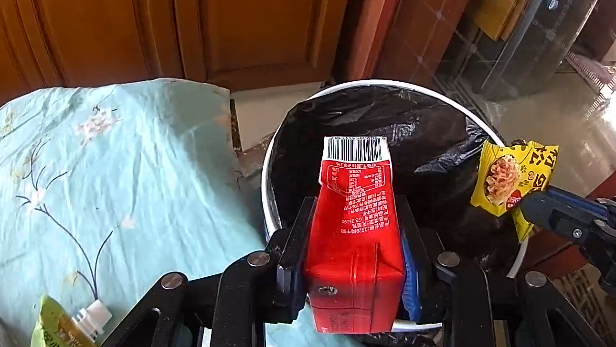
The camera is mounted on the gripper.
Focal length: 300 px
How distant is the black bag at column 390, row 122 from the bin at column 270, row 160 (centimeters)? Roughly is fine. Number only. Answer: 11
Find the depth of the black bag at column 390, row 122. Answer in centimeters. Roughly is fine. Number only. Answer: 25
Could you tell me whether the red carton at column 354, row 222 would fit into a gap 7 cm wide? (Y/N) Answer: Y
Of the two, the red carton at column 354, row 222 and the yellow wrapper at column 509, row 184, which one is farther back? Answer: yellow wrapper
